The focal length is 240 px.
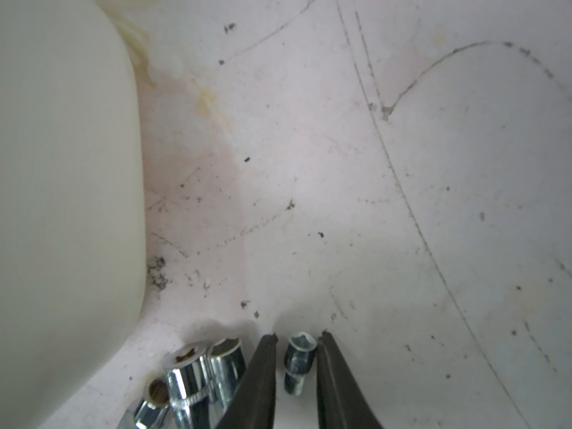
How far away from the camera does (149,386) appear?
0.103 meters

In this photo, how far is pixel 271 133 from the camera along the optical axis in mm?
98

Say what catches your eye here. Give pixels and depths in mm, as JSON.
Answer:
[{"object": "small socket", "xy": [300, 366], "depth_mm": 94}]

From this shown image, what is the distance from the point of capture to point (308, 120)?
3.81 inches

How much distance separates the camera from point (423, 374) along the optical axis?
96 millimetres

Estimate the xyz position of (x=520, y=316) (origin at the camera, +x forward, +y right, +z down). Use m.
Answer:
(0.092, 0.092, 0.037)

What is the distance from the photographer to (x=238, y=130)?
0.100 meters

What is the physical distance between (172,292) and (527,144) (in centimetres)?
15.3

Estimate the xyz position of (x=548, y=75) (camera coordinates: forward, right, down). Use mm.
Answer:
(88, 102, -50)

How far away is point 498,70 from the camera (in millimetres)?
90

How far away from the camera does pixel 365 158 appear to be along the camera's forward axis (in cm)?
9.5

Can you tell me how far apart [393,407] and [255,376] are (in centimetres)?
6.4

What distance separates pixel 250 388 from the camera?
0.069m

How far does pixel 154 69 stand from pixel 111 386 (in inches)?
5.05

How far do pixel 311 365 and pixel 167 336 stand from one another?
6.1 cm
